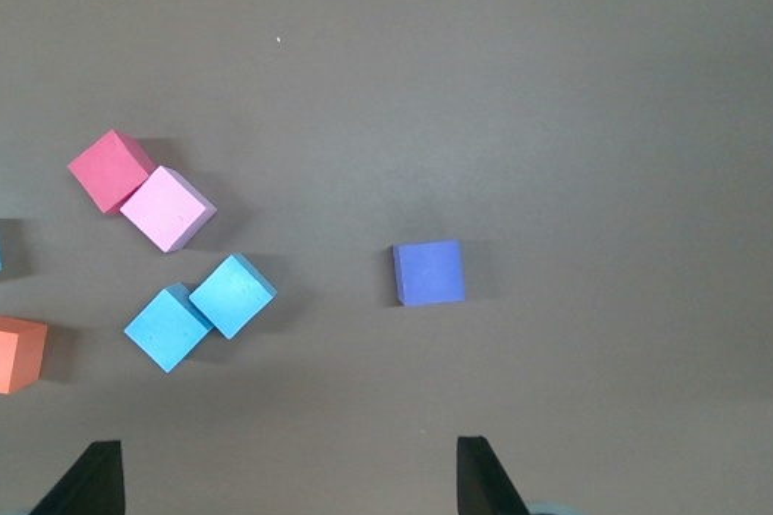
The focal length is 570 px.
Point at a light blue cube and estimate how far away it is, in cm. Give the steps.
Location: (169, 327)
Edges: (145, 351), (193, 304)
Size in pixels = sqrt((193 - 145)**2 + (351 - 304)**2) = 67 px
True size ~ 6.6 cm
Distance = focal length * true size / size in pixels = 570 * 6.6 / 67 = 56.1 cm
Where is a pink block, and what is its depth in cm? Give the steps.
Location: (166, 209)
Edges: (146, 233), (191, 185)
Size in pixels = sqrt((191 - 146)**2 + (233 - 185)**2) = 66 px
True size ~ 6.5 cm
Distance = focal length * true size / size in pixels = 570 * 6.5 / 66 = 56.1 cm
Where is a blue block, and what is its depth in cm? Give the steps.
Location: (233, 291)
Edges: (209, 319), (257, 270)
Size in pixels = sqrt((257 - 209)**2 + (319 - 270)**2) = 69 px
True size ~ 6.7 cm
Distance = focal length * true size / size in pixels = 570 * 6.7 / 69 = 55.3 cm
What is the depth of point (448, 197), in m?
0.612
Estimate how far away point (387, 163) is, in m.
0.612
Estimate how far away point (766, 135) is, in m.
0.608
